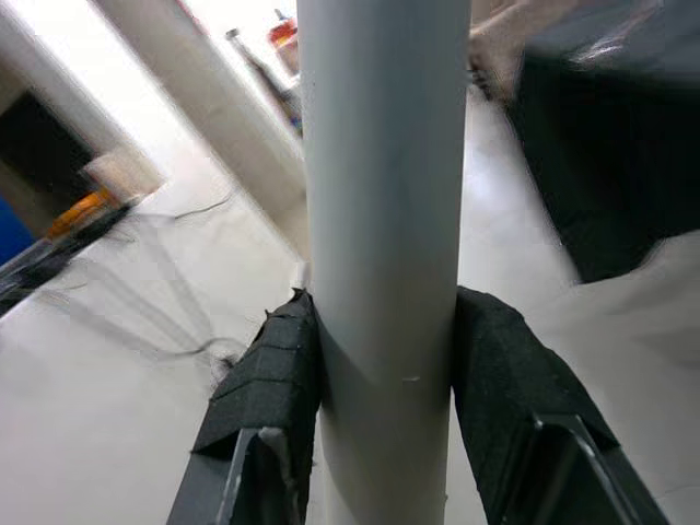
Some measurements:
camera range to point (330,450) ... 9.5 centimetres.
greater camera distance (point (44,398), point (410,19)) ... Point (44,398).
point (393,237) camera depth ... 7.5 centimetres.
further back: point (412,317) or point (48,360) ... Point (48,360).
